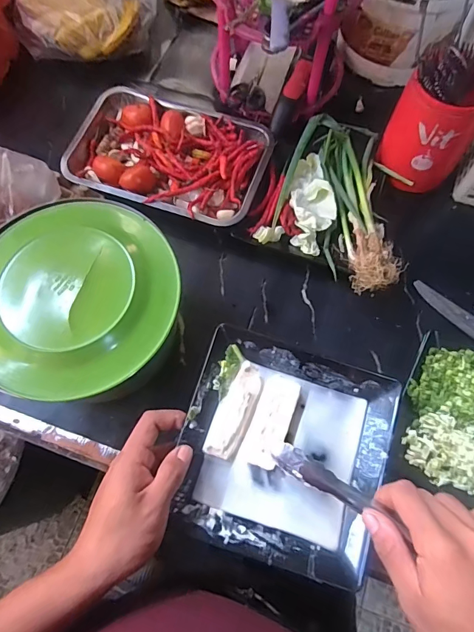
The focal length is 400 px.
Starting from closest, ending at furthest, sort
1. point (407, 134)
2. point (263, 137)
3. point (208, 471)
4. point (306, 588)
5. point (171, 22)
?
point (208, 471), point (306, 588), point (407, 134), point (263, 137), point (171, 22)

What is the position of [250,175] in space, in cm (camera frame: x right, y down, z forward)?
(2.1, -21.7, 62.2)

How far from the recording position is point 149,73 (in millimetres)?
738

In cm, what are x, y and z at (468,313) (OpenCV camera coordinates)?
(33.0, -0.4, 57.1)

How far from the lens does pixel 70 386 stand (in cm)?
39.1

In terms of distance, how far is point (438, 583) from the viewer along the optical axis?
0.894 feet

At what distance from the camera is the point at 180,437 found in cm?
38.1

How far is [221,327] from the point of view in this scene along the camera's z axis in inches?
16.07

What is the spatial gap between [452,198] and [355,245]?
0.205 meters

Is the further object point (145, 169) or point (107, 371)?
point (145, 169)

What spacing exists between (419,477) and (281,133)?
1.766 ft

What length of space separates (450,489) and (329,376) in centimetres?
22.1

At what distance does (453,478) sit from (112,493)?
1.294 ft

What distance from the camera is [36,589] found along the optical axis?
1.038 ft

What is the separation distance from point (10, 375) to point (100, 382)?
0.092m

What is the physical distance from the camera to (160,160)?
626mm

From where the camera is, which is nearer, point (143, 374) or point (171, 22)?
point (143, 374)

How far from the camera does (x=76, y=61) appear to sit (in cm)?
72.6

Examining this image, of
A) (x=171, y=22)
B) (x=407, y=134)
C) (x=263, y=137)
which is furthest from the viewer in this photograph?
(x=171, y=22)

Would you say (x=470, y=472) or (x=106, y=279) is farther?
(x=470, y=472)

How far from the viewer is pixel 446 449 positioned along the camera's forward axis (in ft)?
1.594

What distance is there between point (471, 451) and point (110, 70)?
82.5 centimetres

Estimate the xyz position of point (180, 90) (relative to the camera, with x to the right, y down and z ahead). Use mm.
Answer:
(-103, -412, 735)
